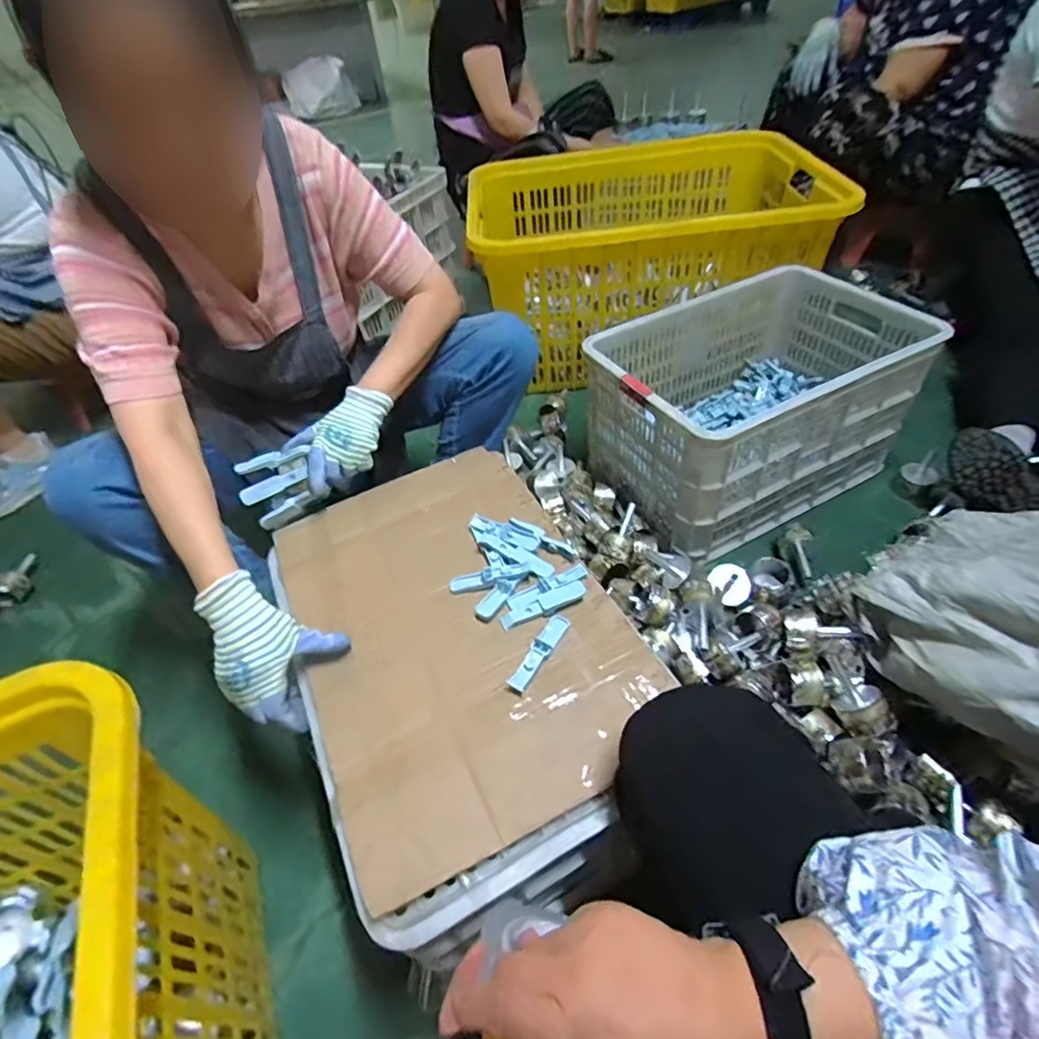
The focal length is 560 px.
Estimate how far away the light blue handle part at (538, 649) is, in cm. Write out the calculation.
Edges: (565, 616), (512, 691)
Physical size ≈ 9.6 cm
Size in pixels = √((565 - 512)² + (691 - 616)²) = 92 px
Depth = focal length · physical size / size in pixels = 560 · 9.6 / 92 = 58.4 cm
